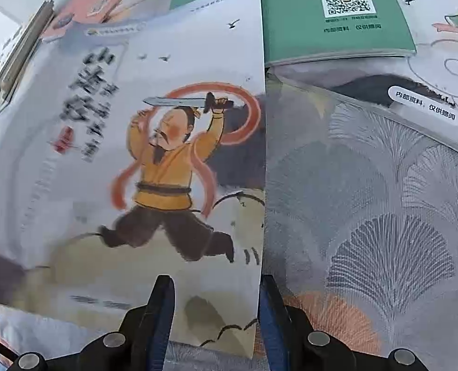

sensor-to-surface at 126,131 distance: 0.168 m
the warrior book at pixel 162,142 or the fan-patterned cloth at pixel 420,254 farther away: The warrior book
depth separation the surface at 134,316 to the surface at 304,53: 0.053 m
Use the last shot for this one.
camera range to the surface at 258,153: 0.138 m
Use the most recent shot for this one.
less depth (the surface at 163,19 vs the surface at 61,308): The surface at 61,308
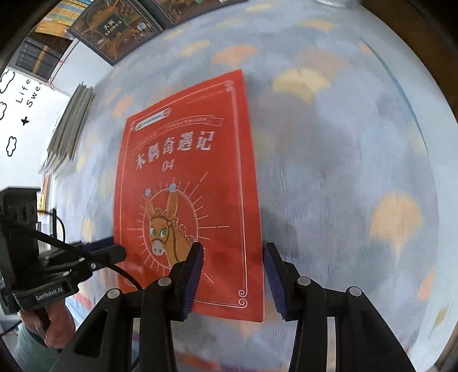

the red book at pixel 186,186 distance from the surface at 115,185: 0.123 m
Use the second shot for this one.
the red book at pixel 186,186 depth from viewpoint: 0.148 m
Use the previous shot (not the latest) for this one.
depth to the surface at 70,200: 0.164 m
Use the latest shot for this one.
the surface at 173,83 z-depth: 0.183 m
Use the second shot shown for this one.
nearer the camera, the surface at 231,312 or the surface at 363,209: The surface at 363,209
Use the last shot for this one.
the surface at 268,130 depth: 0.134 m
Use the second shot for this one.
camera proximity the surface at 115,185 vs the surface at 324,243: The surface at 324,243
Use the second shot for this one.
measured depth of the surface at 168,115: 0.172 m
